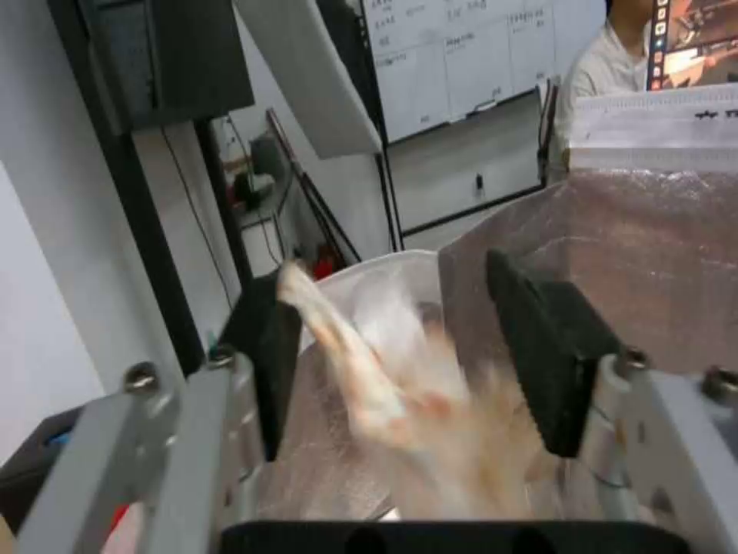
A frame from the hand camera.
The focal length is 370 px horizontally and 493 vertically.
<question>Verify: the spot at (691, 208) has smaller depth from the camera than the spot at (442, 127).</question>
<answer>yep</answer>
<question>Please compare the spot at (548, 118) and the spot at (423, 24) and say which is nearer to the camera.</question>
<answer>The spot at (548, 118).</answer>
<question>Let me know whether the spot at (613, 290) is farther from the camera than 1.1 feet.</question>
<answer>nope</answer>
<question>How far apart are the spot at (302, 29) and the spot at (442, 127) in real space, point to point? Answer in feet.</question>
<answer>Approximately 4.6 feet.</answer>
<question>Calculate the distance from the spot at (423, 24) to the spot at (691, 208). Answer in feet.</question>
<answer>It comes to 8.2 feet.</answer>
